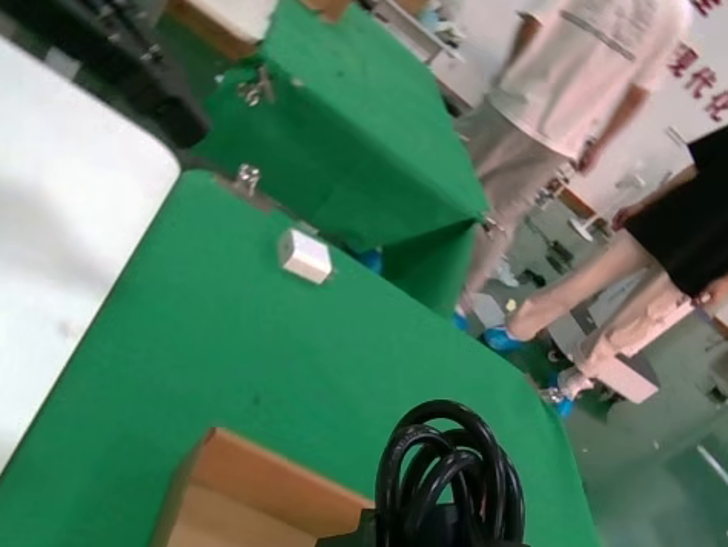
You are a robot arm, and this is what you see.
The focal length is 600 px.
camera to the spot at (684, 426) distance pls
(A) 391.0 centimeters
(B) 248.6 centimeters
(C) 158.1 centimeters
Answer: A
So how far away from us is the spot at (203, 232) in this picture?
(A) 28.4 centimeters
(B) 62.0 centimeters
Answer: B
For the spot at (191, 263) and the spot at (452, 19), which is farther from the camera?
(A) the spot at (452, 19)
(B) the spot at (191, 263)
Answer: A
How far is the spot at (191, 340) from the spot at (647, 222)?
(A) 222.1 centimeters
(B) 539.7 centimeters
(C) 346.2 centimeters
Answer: A
